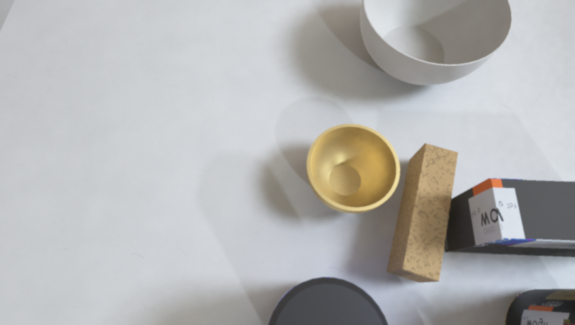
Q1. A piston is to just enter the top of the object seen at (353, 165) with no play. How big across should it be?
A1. 7.7 cm.

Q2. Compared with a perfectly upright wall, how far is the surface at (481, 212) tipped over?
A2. 0 deg.

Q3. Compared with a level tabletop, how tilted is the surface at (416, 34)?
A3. 0 deg.

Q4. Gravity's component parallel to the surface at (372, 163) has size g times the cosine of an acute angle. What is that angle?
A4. 39 deg.

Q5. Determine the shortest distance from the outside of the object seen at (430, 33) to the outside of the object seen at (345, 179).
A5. 6.9 cm.

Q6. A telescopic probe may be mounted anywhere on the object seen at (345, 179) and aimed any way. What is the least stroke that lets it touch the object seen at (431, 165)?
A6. 1.7 cm.

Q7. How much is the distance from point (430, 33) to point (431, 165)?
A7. 19.5 cm.

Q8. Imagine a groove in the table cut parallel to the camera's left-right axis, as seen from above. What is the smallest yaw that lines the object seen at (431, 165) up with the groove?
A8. 72 deg.

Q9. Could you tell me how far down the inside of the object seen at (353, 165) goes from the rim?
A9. 4.3 cm.

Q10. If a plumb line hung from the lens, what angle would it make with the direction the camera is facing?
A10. 21 deg.

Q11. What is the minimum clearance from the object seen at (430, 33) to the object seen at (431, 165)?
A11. 6.7 cm.

